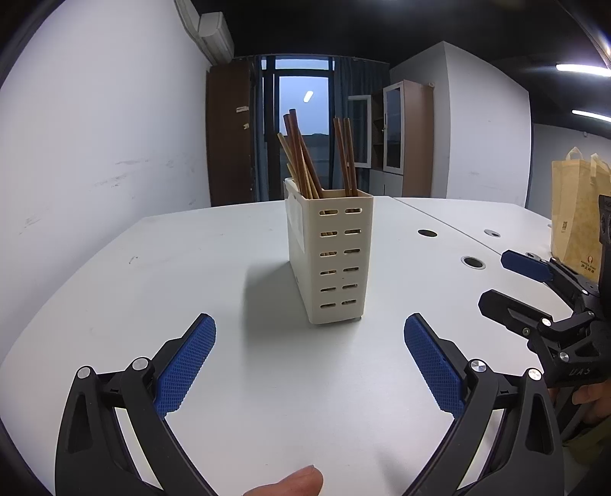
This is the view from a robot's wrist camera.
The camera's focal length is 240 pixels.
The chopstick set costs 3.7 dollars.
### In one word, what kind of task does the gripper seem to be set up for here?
Grasping

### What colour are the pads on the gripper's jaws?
Blue

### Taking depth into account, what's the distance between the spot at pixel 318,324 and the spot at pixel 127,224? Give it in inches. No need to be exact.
37

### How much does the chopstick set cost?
3.7 dollars

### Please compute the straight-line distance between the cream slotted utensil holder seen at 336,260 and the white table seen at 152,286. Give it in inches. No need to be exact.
14

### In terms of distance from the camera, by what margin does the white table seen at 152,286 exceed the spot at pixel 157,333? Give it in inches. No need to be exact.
4

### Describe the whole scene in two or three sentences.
A cream slotted holder filled with brown chopsticks stands on a large white table, with black gripper jaws with blue pads in the foreground. Another similar gripper and a tan bag are on the right. Behind the table are a window with dark curtains, cabinets and white walls.

